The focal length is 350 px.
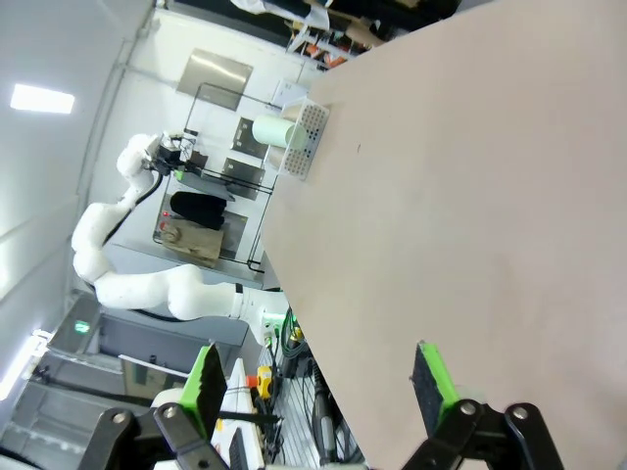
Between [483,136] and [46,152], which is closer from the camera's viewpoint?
[483,136]

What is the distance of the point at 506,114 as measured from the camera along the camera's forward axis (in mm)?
316

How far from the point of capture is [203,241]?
4086 mm

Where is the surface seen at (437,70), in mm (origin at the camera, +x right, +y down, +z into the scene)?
(177, -257, 450)

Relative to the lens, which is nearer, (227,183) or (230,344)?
(227,183)

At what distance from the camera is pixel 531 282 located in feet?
0.830

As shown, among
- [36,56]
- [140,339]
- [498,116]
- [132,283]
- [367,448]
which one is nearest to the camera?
[498,116]

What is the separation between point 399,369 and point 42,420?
11.159ft

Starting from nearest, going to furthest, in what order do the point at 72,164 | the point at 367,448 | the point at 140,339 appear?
the point at 367,448
the point at 72,164
the point at 140,339

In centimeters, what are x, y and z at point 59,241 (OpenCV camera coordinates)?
(-283.2, -7.3, 323.9)

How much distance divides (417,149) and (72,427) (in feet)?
11.171

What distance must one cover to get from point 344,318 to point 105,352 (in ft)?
17.363

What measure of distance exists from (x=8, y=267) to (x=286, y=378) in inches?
107.94

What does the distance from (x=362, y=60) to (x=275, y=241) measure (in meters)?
0.537

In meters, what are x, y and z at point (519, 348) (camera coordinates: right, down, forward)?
(0.164, 0.081, 0.246)

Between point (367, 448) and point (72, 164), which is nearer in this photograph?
point (367, 448)

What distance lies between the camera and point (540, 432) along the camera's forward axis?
3.01 inches

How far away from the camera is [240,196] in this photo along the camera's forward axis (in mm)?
4192

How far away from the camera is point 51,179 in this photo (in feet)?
8.758

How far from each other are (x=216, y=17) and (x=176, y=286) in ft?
12.406

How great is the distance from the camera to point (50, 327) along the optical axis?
3468mm

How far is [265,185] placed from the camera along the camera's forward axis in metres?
4.228

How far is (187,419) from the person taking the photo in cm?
8.9
